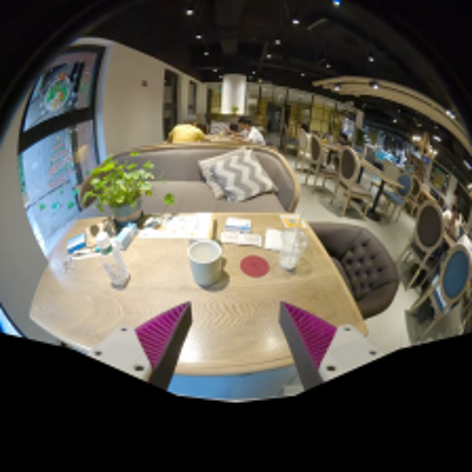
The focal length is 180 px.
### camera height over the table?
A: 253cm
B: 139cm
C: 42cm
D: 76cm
C

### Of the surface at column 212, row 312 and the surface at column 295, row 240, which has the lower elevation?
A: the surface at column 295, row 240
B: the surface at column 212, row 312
B

